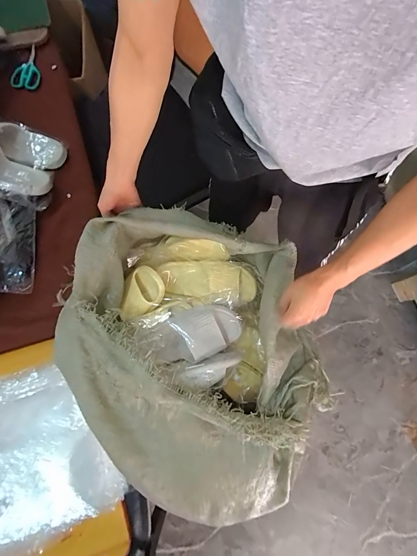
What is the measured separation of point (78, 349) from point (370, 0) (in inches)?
25.27

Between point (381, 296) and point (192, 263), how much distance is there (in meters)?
1.089

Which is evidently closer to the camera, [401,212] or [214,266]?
[401,212]

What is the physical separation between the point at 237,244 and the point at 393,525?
4.819 ft

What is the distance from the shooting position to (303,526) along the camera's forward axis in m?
1.132

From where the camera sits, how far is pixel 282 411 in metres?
0.563

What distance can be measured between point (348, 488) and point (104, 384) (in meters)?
1.223

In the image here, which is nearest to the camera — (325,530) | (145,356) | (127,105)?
(127,105)

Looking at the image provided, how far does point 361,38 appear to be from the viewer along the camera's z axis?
204mm

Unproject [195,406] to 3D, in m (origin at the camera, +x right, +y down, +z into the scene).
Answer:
(-0.026, 0.245, 0.533)

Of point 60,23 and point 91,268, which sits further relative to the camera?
point 60,23

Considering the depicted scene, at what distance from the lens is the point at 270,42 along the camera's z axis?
0.221m

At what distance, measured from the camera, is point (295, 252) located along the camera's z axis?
0.602 m

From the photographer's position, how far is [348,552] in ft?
3.699

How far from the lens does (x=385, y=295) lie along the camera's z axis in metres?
1.339

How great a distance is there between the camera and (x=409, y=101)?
0.225m

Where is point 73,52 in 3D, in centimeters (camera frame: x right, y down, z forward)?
(-47.9, -80.0, 99.8)

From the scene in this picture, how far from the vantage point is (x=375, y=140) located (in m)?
0.277

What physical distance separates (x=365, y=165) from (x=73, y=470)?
0.806 m

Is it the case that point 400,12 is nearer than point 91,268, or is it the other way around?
point 400,12

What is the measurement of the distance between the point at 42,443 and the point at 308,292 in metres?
0.680

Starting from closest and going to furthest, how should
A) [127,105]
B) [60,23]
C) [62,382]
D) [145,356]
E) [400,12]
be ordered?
[400,12]
[127,105]
[145,356]
[62,382]
[60,23]

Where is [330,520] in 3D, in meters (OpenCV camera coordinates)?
(0.504, 1.003, 1.150)
